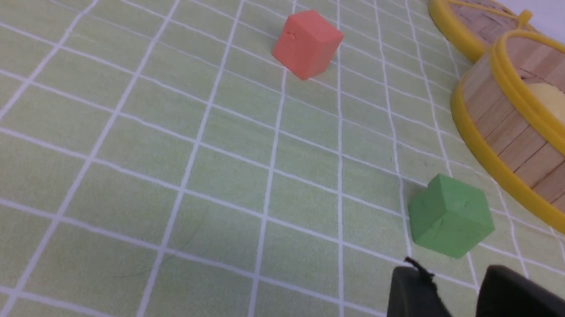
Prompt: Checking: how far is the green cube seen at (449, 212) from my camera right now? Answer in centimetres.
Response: 27.3

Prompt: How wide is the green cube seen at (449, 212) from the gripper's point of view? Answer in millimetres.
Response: 54

